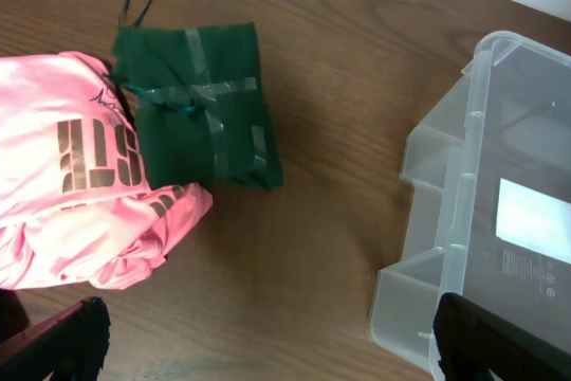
Q: For the part of the dark green garment at (152, 51) to be kept by the crop, which half of the frame should be trimmed off, right or left?
A: right
Q: If you guide a person sharing the camera's view toward the pink garment at (87, 228) by clock directions, with 12 straight ahead, is it closer to 3 o'clock or 9 o'clock?
A: 9 o'clock
Q: Rotating the image by a full turn, which half holds the pink garment at (87, 228), right or left?
A: left
